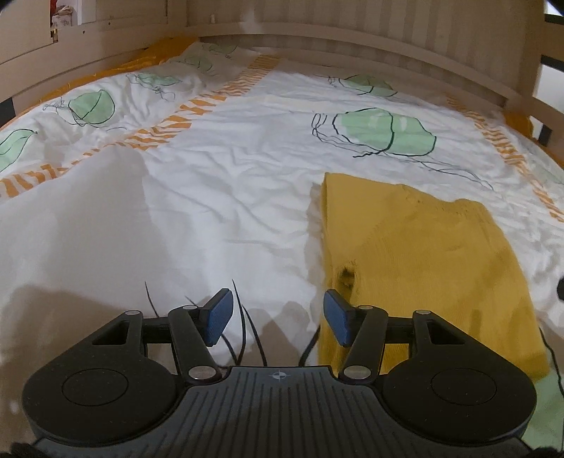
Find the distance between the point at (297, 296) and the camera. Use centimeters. about 18.4 cm
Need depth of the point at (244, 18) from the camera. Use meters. about 0.979 m
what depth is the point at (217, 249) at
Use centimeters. about 21.0 cm
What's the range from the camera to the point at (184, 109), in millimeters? about 520 mm
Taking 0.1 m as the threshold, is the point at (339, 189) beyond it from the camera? yes
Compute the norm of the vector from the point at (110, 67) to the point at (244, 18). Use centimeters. about 72.4 cm
